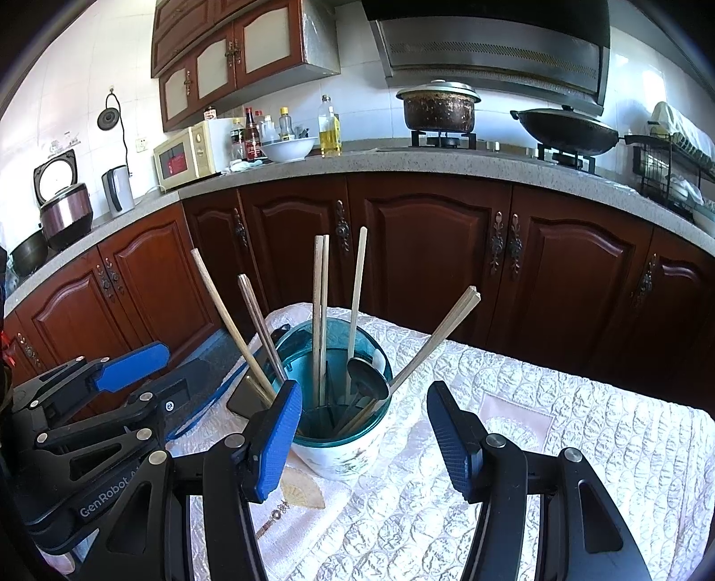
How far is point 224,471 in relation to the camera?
2.37 inches

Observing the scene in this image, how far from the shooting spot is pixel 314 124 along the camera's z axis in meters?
1.048

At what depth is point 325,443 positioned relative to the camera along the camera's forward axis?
7.56 inches

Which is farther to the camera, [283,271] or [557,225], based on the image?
[283,271]

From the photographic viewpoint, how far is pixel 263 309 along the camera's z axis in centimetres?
104.7

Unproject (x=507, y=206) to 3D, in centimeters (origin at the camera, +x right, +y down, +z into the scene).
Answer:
(32.1, -24.3, 50.3)

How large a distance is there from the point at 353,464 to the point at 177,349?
1180mm

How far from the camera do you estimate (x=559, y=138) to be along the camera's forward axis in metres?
0.481

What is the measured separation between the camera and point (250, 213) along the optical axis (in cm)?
80.5

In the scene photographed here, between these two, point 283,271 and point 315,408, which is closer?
point 315,408

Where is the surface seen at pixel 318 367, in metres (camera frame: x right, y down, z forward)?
(-0.042, 0.049, 0.271)

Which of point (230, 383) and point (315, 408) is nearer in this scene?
point (315, 408)

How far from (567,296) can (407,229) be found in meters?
0.443

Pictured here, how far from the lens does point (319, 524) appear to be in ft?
0.722

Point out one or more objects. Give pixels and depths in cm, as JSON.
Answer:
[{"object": "dark metal spoon", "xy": [367, 380], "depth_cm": 19.6}, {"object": "blue strap", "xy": [194, 422], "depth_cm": 32.6}]

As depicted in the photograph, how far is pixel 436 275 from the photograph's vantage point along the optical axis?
682 millimetres

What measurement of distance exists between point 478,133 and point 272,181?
31.30 inches

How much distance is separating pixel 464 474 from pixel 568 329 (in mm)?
734
